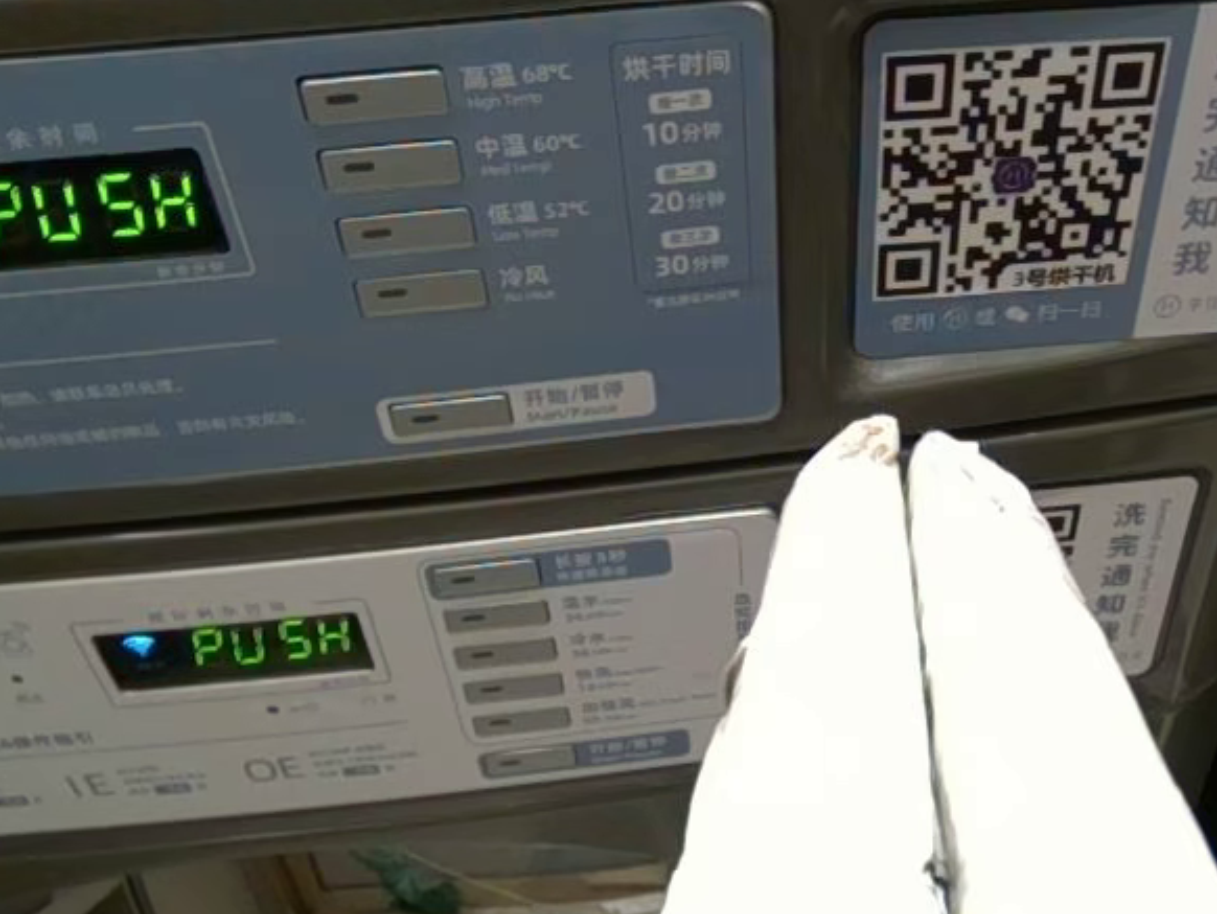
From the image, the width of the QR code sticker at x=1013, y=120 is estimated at 6.4 centimetres.
